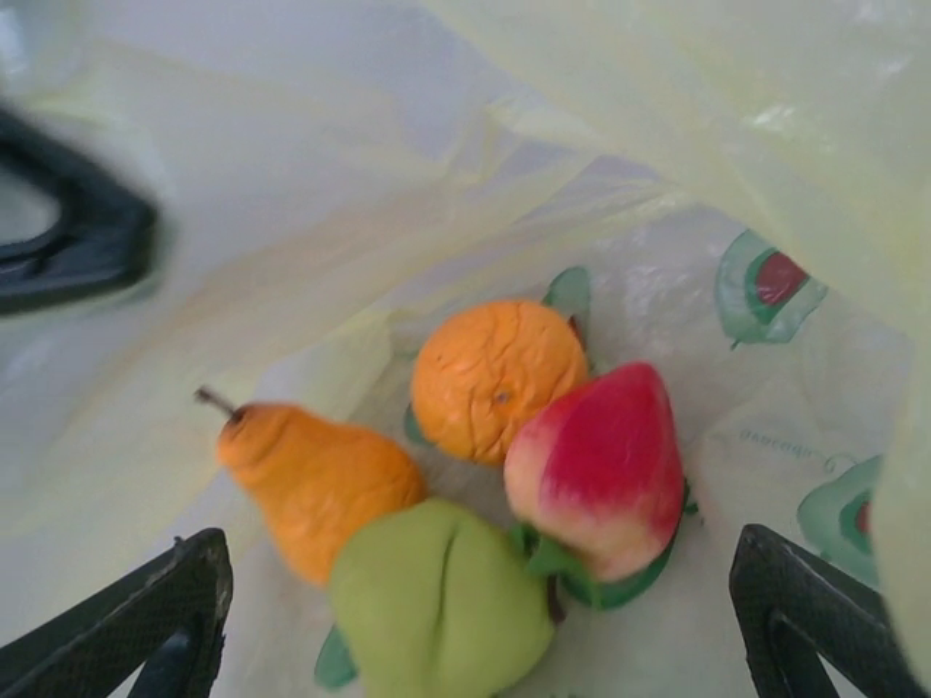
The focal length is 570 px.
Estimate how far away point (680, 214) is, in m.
0.276
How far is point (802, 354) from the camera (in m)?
0.211
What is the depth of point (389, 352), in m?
0.322
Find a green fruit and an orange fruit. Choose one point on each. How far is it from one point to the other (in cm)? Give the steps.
Green fruit: at (438, 602), depth ≈ 15.5 cm
Orange fruit: at (502, 356), depth ≈ 22.2 cm
Offset in the image plane ≈ 6.9 cm
Depth offset = 22.2 − 15.5 = 6.7 cm
Distance = √(offset in the image plane² + depth offset²) = √(6.9² + 6.7²) = 9.6 cm
